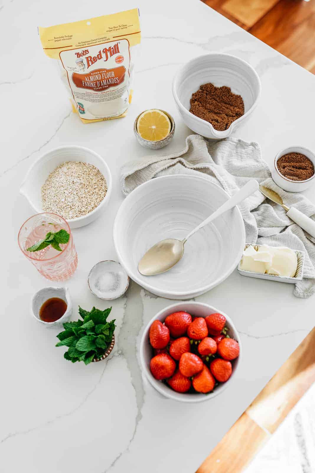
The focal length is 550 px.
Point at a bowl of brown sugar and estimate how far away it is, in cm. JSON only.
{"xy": [215, 94], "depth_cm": 103.7}
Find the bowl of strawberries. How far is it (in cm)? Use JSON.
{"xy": [189, 352], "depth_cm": 79.3}
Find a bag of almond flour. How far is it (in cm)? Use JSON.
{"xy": [96, 62], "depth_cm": 94.6}
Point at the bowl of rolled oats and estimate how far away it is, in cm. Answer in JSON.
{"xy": [69, 185], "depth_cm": 97.6}
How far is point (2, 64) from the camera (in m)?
1.127
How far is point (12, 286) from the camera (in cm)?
93.5
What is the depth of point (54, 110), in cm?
107.8
